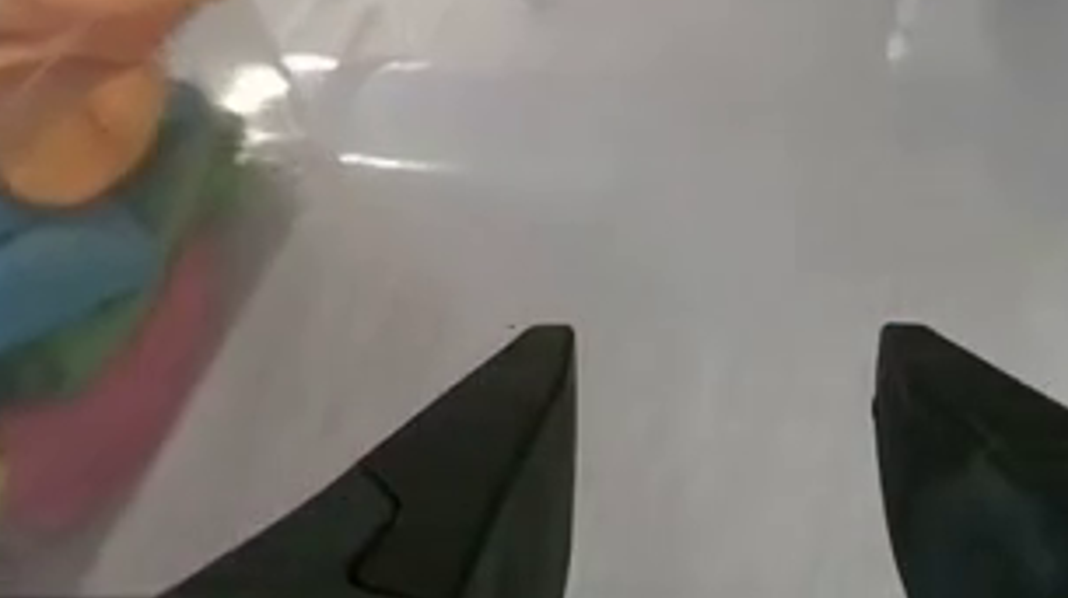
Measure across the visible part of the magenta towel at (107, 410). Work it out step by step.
Physical size ≈ 8.8 cm
Endpoints: (0, 504), (222, 312)
Size in pixels = √((222 − 0)² + (504 − 312)²) = 294 px
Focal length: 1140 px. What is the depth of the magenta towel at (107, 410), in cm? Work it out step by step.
Distance from the camera = focal length × physical size / size in pixels = 1140 × 8.8 / 294 = 34.1 cm
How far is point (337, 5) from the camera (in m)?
0.49
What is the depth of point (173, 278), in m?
0.35
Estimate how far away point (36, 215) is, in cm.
30.1
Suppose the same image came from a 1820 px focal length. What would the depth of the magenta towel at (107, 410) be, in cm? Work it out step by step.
Distance from the camera = focal length × physical size / size in pixels = 1820 × 8.8 / 294 = 54.5 cm
